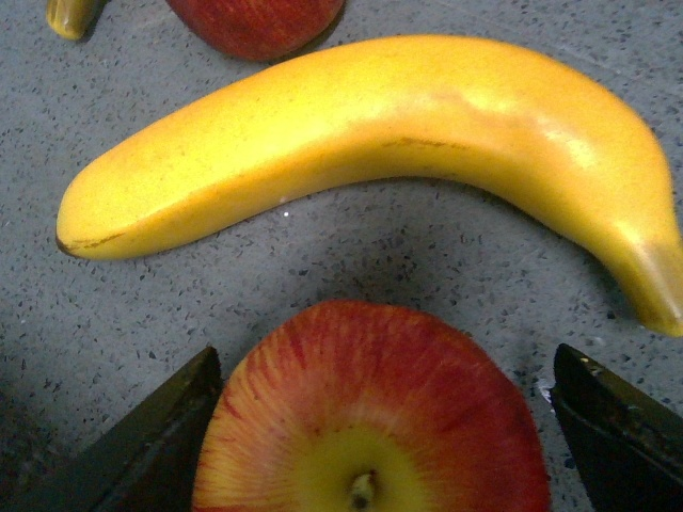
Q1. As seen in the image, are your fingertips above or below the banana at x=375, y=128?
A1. below

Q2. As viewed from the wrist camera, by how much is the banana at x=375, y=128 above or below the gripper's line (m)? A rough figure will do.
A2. 0.04 m up

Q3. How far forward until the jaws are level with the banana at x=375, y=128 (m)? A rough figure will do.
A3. 0.04 m

